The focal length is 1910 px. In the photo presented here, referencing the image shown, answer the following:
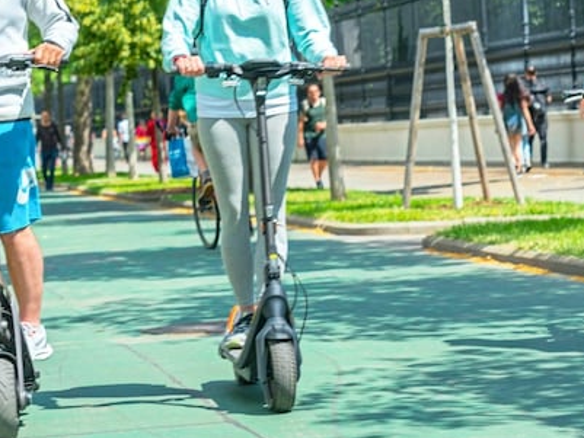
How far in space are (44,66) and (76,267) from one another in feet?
28.2

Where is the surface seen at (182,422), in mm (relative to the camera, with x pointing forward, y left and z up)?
(7213, 409, -764)

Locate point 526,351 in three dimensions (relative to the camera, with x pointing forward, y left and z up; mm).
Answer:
(8690, -1066, -603)

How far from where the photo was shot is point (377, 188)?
1104 inches

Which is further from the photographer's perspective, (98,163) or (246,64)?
(98,163)

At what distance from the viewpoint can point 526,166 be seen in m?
29.5

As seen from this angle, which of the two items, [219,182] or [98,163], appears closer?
[219,182]

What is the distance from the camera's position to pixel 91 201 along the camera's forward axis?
31.9 meters

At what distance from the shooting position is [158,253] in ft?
54.5

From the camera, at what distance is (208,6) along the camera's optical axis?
7794 millimetres

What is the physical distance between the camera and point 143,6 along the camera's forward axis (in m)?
37.2

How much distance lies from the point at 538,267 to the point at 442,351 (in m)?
4.17

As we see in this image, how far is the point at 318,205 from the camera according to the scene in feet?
71.4

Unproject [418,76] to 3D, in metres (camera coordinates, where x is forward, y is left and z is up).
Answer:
(19.30, -1.28, 1.44)

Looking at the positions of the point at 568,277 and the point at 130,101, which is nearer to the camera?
the point at 568,277

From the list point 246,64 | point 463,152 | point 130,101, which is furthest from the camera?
point 130,101

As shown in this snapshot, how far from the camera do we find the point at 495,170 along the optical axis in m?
30.8

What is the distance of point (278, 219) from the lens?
7.67m

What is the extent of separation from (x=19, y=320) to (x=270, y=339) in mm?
932

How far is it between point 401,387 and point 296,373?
0.74 meters

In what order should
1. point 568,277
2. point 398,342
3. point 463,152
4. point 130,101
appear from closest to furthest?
point 398,342 → point 568,277 → point 463,152 → point 130,101

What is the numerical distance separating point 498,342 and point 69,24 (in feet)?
9.09

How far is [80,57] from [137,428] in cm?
3232
